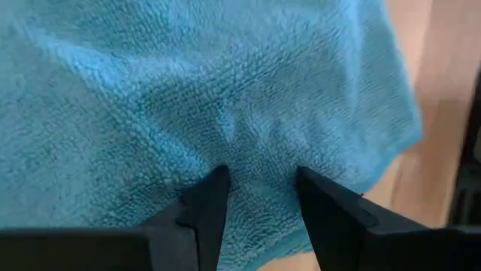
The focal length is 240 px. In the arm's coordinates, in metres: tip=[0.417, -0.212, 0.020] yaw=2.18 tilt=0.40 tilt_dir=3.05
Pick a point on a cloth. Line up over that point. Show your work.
Cloth: pixel (258, 162)
Spot straight below the gripper: (264, 180)
Error right in the picture ≈ -0.003 m
Error up in the picture ≈ 0.008 m
Picture right, in the arm's axes = (cos(yaw), sin(yaw)) = (cos(2.18), sin(2.18)) = (-0.572, 0.820)
Picture up, in the arm's axes = (-sin(yaw), cos(yaw)) = (-0.820, -0.572)
Move = error right × picture right + error up × picture up = -0.003 × (-0.572, 0.820) + 0.008 × (-0.820, -0.572) = (-0.005, -0.007) m
New position = tip + move = (0.417, -0.212) + (-0.005, -0.007) = (0.412, -0.219) m
Distance to move = √((-0.005)² + (-0.007)²) = 0.009 m
Lined up before the move (within 0.02 m)? 0.009 < 0.02, so yes
